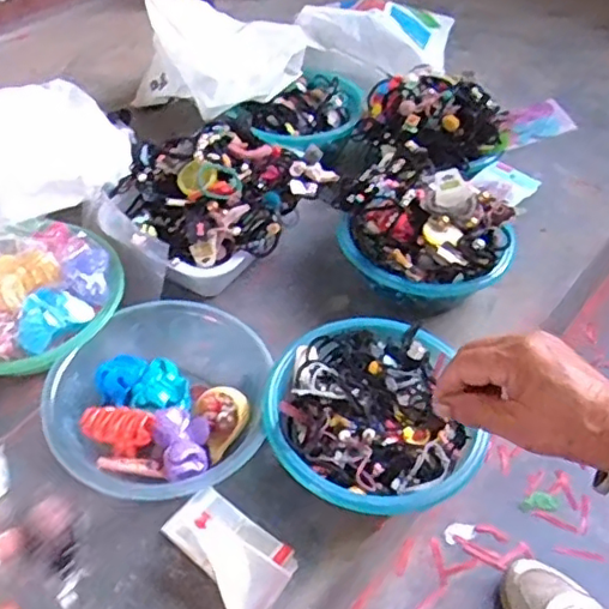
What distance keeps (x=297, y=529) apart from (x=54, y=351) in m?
0.326

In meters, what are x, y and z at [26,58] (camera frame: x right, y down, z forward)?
(-0.581, -0.515, 1.379)

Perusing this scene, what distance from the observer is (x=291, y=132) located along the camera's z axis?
1041 mm

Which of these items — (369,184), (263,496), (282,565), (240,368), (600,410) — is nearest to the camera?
(600,410)

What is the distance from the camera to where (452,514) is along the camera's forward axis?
3.029ft

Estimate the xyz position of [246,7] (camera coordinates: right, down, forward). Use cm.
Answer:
(-14.2, -72.2, 162.1)

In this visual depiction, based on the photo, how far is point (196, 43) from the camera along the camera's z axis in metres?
1.044

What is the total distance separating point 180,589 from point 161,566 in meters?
0.029

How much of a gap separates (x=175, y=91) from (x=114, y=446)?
2.229ft

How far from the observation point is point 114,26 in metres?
1.472

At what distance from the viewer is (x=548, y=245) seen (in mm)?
1024

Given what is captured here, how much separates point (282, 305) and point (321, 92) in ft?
1.354

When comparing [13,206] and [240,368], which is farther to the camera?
[13,206]

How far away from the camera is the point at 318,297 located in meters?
0.907

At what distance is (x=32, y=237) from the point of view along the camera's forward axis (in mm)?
827

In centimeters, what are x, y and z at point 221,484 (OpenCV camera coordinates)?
(-8.6, 18.6, 70.6)

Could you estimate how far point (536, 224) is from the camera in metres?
1.024

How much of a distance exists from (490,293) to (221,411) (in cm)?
41.6

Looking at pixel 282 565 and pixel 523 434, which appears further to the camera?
pixel 282 565

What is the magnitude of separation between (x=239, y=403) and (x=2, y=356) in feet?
0.869

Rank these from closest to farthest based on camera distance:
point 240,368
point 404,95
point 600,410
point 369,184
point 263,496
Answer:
point 600,410 < point 263,496 < point 240,368 < point 369,184 < point 404,95

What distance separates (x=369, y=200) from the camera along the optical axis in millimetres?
883

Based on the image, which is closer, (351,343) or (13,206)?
(351,343)
